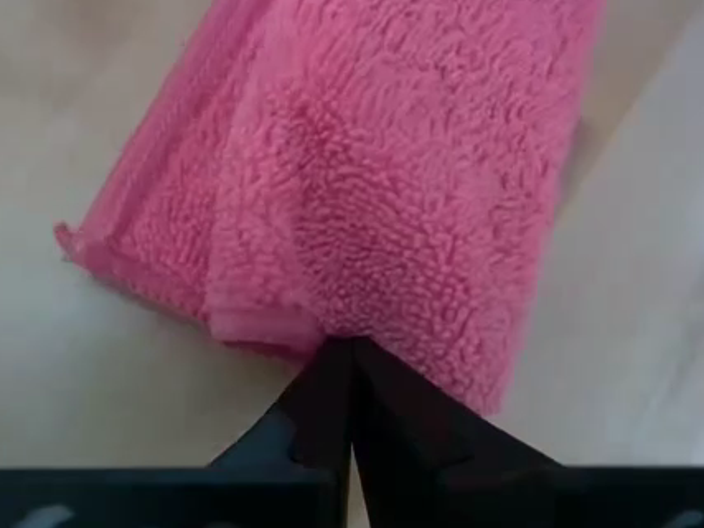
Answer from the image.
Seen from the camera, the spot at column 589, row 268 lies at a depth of 14.1 centimeters.
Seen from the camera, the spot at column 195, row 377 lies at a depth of 10.2 centimeters.
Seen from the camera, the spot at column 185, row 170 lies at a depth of 10.0 centimeters.
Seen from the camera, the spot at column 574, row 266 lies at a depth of 13.9 centimeters.
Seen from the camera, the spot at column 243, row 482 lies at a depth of 3.4 centimeters.
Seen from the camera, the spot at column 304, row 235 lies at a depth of 9.8 centimeters.
